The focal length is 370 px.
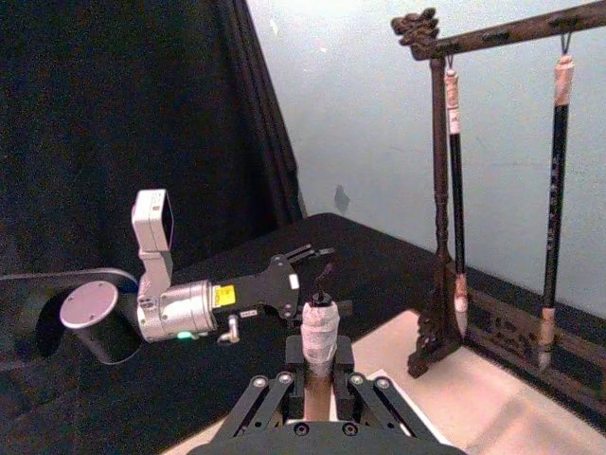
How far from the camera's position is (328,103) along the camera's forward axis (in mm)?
780

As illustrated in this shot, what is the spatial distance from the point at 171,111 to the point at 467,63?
0.657m

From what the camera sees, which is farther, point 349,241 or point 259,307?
point 349,241

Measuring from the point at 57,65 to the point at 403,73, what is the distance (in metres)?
0.672

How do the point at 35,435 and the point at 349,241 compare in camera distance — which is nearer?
the point at 349,241

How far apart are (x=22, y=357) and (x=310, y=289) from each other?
406mm

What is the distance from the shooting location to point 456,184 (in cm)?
32.7

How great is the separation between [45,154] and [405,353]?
2.554 feet

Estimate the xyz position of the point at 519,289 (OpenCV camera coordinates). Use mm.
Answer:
(310, 88, 525)

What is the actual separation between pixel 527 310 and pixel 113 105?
0.861 meters

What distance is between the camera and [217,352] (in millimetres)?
554

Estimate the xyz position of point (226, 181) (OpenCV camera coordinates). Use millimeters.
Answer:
(-195, -122, 984)

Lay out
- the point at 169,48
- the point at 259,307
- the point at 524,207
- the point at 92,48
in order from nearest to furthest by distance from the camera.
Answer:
the point at 259,307 → the point at 524,207 → the point at 92,48 → the point at 169,48

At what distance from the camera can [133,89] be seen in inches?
32.31

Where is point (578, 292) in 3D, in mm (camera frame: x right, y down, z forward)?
(348, 81, 464)

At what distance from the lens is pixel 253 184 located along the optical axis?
1029 millimetres

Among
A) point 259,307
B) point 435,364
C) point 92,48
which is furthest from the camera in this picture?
point 92,48

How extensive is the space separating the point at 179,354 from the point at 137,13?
713mm

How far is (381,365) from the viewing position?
0.455 m

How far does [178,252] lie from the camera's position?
3.119 ft

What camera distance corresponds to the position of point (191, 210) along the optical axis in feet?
3.110

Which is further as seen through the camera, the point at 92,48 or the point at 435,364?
the point at 92,48

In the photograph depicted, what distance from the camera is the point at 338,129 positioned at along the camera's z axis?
30.84 inches
